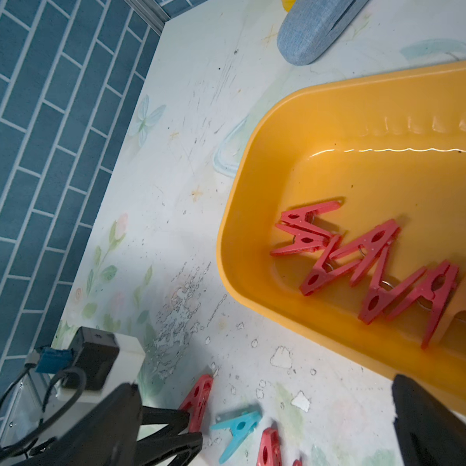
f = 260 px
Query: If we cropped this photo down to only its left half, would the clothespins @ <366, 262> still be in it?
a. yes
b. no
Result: b
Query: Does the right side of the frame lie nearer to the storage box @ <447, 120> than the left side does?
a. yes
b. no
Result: a
